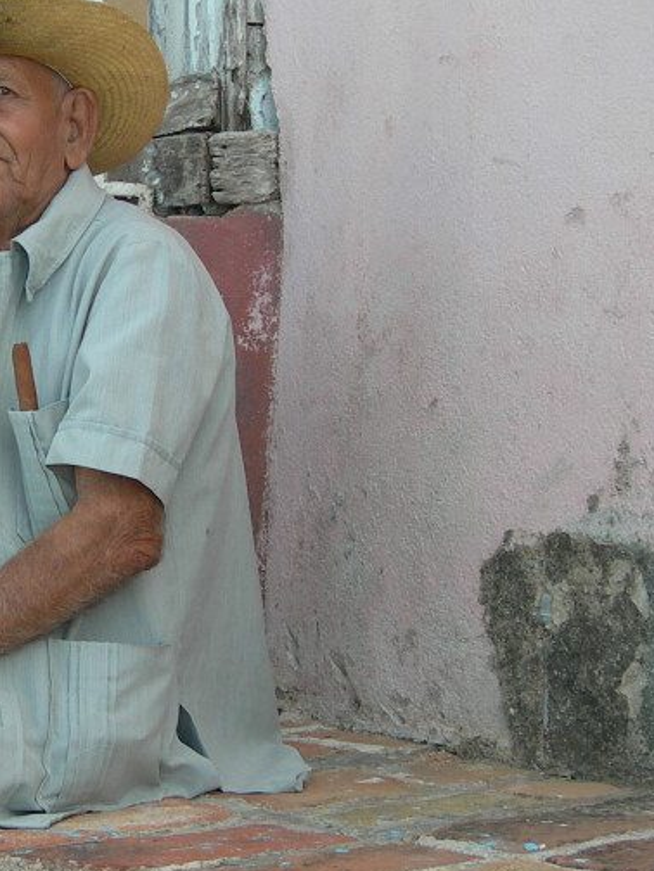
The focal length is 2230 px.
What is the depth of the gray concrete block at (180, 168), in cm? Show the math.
Edges: (181, 133), (180, 212)
Physical span ≈ 14.1 cm
Span in pixels = √((181 - 180)² + (212 - 133)²) = 79 px
Distance from the camera = focal length × physical span / span in pixels = 2230 × 14.1 / 79 = 398.0 cm
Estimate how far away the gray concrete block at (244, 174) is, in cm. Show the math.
Edges: (244, 130), (244, 206)
Physical span ≈ 13.3 cm
Span in pixels = 206 - 130 = 76 px
Distance from the camera = focal length × physical span / span in pixels = 2230 × 13.3 / 76 = 390.2 cm
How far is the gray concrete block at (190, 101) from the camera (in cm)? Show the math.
Edges: (190, 74), (190, 132)
Physical span ≈ 10.4 cm
Span in pixels = 132 - 74 = 58 px
Distance from the camera = focal length × physical span / span in pixels = 2230 × 10.4 / 58 = 399.9 cm
